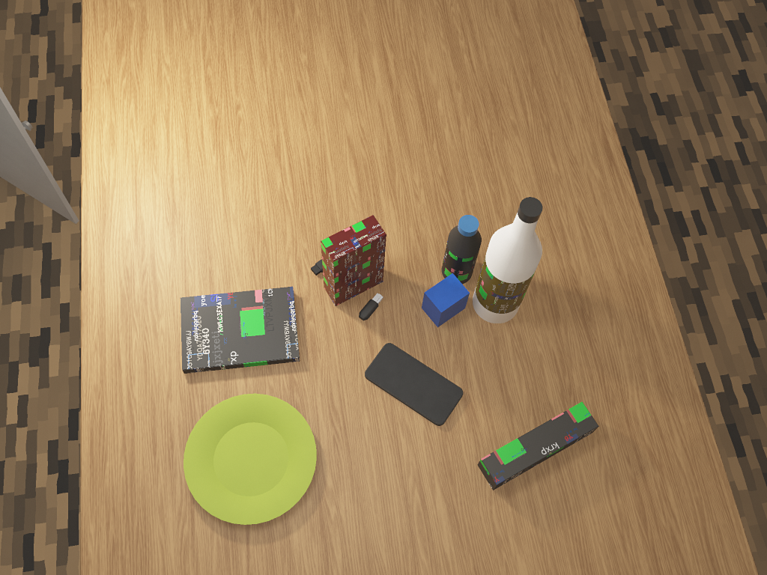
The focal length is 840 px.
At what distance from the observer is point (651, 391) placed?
51.52 inches

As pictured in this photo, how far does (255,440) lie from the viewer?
125.1cm

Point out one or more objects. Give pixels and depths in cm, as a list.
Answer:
- block [445,300]: 129.8 cm
- plug [370,307]: 134.0 cm

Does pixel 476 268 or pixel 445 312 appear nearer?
pixel 445 312

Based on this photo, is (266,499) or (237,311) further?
(237,311)

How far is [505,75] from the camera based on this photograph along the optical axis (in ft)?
5.129

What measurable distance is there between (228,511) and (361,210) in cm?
54.0

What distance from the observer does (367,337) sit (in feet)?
4.369

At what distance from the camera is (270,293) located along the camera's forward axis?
1.340 metres

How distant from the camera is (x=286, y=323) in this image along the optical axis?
51.93 inches

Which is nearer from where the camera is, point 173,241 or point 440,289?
point 440,289

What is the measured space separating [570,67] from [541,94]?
0.088 meters

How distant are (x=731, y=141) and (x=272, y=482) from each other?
81.29 inches

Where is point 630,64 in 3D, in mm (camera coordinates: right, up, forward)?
(820, 740, 2794)

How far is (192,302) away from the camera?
52.35 inches

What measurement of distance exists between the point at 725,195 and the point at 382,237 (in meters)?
1.730

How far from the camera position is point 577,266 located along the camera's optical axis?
4.587ft

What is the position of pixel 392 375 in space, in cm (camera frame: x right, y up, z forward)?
(1.4, -13.6, 129.7)
